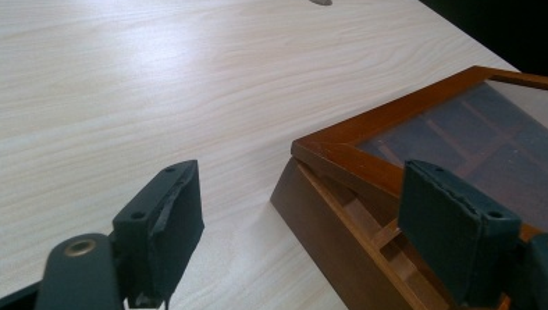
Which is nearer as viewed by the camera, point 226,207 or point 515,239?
point 515,239

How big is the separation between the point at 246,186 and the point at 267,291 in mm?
73

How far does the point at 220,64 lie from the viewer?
0.299 meters

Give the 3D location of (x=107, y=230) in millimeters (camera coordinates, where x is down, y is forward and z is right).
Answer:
(44, 174, -98)

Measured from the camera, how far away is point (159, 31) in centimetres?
30.7

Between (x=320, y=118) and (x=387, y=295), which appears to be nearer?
(x=387, y=295)

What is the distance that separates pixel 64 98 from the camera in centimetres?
22.5

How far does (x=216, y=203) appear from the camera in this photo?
205mm

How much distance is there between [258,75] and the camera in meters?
0.304

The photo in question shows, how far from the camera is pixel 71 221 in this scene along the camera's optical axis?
0.172 m

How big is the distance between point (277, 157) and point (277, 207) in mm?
48

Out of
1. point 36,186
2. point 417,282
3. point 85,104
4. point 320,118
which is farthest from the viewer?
point 320,118

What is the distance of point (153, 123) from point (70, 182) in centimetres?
7.2

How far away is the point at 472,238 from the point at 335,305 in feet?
0.449

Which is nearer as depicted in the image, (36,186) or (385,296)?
(385,296)

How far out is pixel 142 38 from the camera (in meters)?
0.292

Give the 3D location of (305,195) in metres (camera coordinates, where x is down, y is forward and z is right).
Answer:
(0.024, 0.180, 0.019)

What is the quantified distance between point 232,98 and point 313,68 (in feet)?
0.373

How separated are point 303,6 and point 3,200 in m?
0.405

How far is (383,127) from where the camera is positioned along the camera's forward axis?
0.653ft

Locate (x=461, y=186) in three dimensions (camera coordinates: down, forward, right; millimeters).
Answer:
(8, 77, 48)

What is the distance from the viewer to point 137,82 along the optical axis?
0.254 m

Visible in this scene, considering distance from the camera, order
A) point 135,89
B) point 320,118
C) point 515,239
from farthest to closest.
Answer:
point 320,118
point 135,89
point 515,239
